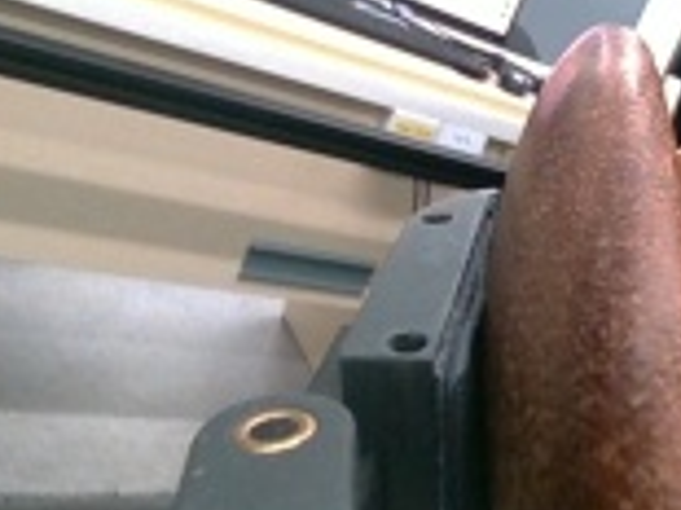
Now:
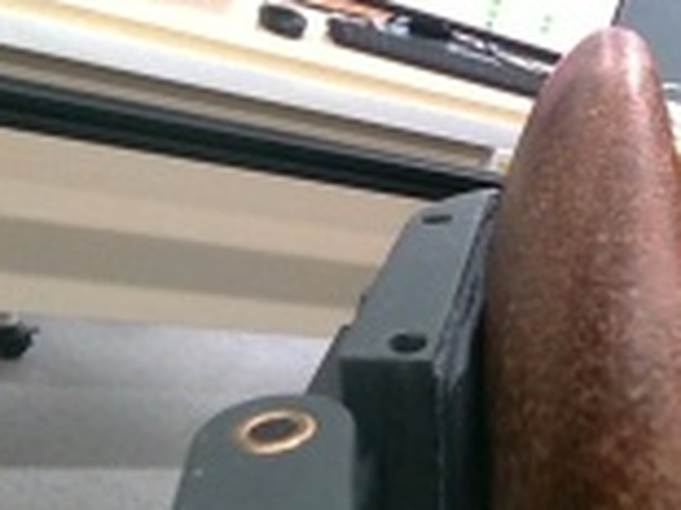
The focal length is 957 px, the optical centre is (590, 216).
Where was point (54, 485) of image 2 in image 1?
out of view
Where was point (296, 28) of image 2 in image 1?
out of view
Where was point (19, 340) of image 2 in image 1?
out of view
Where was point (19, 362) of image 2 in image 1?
out of view
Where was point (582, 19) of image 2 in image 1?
out of view
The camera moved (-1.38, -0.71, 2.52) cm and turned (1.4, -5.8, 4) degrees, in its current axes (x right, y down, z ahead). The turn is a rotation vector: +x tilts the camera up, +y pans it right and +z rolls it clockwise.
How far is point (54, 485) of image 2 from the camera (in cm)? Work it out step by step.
Same point in image 1: out of view, so can't triangulate
Depth by eye ≈ 139.6 cm
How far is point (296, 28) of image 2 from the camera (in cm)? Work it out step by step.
Same point in image 1: out of view, so can't triangulate
Depth by eye ≈ 134.3 cm
